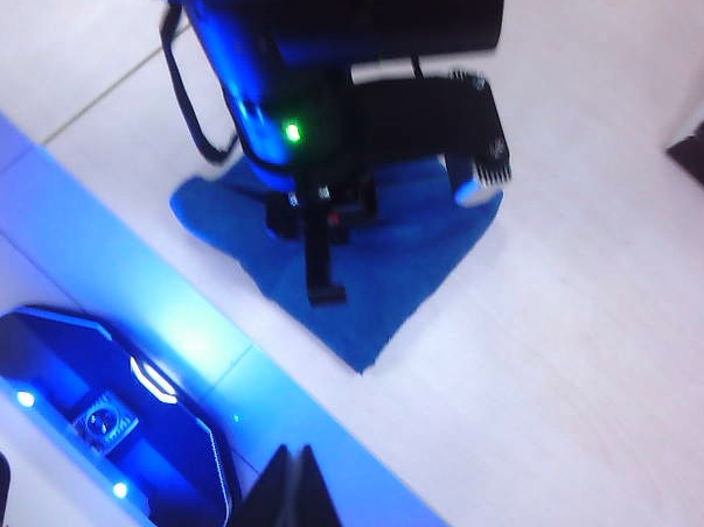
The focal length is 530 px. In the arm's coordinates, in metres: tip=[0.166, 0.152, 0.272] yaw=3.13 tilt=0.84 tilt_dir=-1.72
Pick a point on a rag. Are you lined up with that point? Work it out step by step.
Rag: pixel (395, 271)
Spot straight below the gripper: (271, 413)
Offset right in the picture ≈ 0.075 m
Offset up in the picture ≈ 0.092 m
Picture right, in the arm's axes = (cos(yaw), sin(yaw)) = (cos(3.13), sin(3.13)) = (-1.000, 0.012)
Picture up, in the arm's axes = (-sin(yaw), cos(yaw)) = (-0.012, -1.000)
Move = offset right × picture right + offset up × picture up = 0.075 × (-1.000, 0.012) + 0.092 × (-0.012, -1.000) = (-0.076, -0.091) m
Goal = tip + move = (0.166, 0.152) + (-0.076, -0.091) = (0.090, 0.061) m
Length of the move = √((-0.076)² + (-0.091)²) = 0.119 m
Lined up (within 0.02 m)? 0.119 ≥ 0.02, so no
